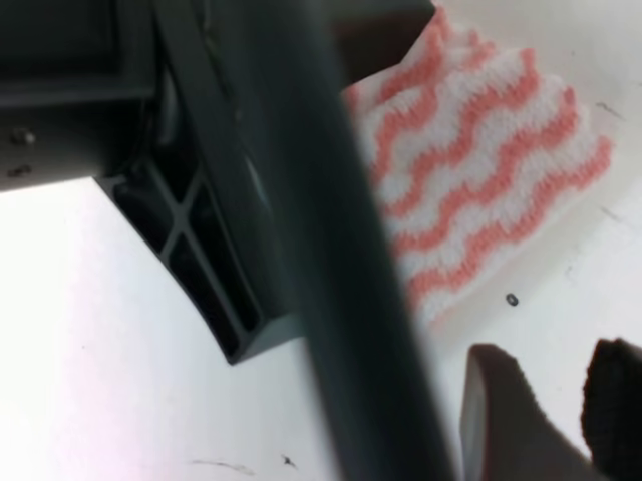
Estimate how far from the lens the spot at (619, 98) is. (Unit: m) Leave out the unit.
0.179
The spot at (483, 203) or the spot at (50, 210): which one is nearer the camera?
spot at (483, 203)
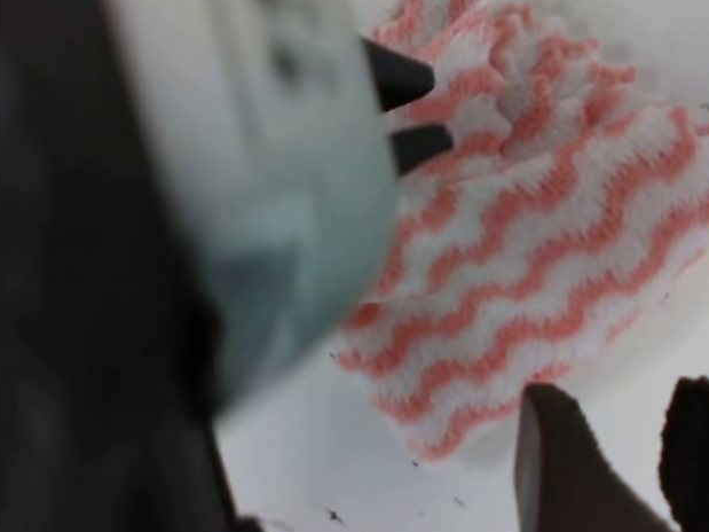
Estimate how far from the lens the spot at (558, 272) is. (Unit: m) Leave out the unit.
0.157
